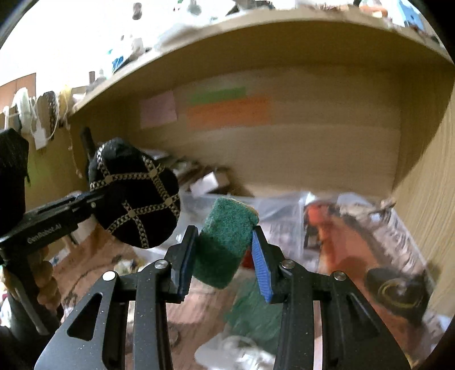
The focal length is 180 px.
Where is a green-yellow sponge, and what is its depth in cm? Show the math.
Pixel: (223, 243)
Endpoints: (200, 233), (245, 252)
Span in pixels = sqrt((245 - 200)**2 + (252 - 233)**2) = 49 px
Actual span ~ 3.2 cm
Depth = focal length * actual span / span in pixels = 180 * 3.2 / 49 = 11.8 cm
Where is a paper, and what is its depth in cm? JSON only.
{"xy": [157, 109], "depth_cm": 43.0}
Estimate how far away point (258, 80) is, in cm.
30.8
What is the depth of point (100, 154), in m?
0.135
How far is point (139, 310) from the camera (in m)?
0.047
